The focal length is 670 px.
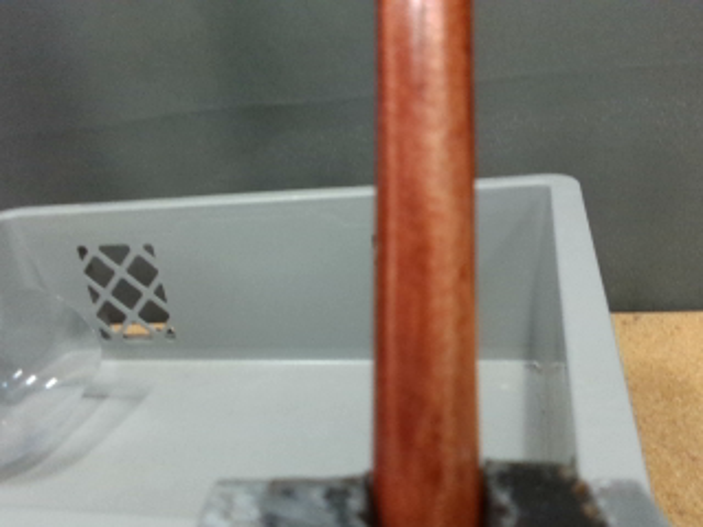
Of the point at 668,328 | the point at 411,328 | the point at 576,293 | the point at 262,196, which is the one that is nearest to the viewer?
the point at 411,328

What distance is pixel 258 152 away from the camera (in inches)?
22.81

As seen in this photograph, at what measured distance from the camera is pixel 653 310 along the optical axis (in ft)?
1.846

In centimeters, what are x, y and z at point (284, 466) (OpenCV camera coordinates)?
(-4.2, 10.9, 36.0)

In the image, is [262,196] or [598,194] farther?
[598,194]

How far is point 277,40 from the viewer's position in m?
0.537

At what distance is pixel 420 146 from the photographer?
9.0cm

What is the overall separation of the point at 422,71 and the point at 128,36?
0.539 metres

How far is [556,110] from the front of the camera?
0.519m

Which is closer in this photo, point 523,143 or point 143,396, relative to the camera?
point 143,396

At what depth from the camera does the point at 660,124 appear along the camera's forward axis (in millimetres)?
508

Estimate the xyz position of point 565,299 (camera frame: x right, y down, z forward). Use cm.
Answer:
(7.5, 1.4, 24.8)

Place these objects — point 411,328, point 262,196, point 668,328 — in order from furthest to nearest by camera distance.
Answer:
point 668,328 > point 262,196 > point 411,328

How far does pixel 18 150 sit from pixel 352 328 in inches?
15.29

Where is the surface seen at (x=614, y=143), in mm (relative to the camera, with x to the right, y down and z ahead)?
(193, -91, 521)

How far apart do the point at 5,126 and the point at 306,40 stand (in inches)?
11.76

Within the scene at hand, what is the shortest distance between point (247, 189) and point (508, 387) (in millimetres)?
306

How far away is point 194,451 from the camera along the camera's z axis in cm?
38.4

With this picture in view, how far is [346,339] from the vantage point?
1.472ft

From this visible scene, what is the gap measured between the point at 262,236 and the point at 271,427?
12.1 cm

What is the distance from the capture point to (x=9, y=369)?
0.467 meters

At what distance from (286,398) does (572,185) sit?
213mm

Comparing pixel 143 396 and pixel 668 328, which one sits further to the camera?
pixel 668 328
